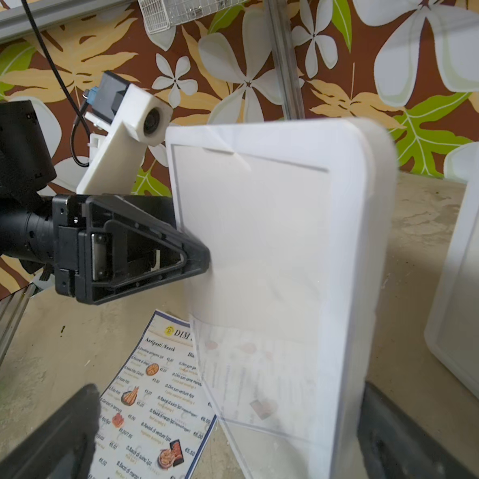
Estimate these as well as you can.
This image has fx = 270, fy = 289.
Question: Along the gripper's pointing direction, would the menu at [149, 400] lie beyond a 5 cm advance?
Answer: Yes.

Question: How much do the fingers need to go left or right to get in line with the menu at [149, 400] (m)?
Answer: Close to 0.079 m to the left.

